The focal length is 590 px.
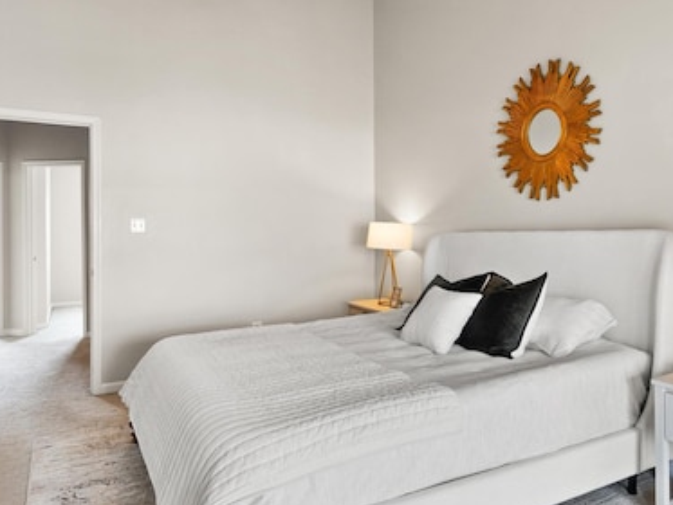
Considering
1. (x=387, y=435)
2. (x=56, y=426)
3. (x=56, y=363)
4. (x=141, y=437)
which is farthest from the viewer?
(x=56, y=363)

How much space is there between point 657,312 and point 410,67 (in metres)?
2.92

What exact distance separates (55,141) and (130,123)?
10.7ft

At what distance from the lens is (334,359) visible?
273cm

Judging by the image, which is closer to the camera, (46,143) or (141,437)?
(141,437)

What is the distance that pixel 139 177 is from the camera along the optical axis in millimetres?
4509

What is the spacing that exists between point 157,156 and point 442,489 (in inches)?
132

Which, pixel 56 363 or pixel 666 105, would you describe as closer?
pixel 666 105

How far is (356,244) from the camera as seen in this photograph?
5313 mm

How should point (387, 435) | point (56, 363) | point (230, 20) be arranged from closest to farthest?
point (387, 435)
point (230, 20)
point (56, 363)

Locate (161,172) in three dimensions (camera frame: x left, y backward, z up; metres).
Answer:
(1.28, -4.57, 0.60)

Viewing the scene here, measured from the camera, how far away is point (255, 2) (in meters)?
4.79

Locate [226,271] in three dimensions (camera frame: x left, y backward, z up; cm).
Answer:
(84, -480, -14)

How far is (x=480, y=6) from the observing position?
13.1 ft

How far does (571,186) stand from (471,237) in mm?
805

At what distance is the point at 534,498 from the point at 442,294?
117 centimetres

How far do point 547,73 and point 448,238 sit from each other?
1334mm

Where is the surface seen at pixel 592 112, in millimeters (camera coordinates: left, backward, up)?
(-1477, -3187, 808)

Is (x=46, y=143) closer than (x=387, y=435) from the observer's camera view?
No

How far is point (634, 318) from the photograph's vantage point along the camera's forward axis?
2.85 metres

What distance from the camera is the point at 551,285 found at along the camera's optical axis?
3.29 m

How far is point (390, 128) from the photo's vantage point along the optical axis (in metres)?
5.05

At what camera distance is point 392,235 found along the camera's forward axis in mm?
4686
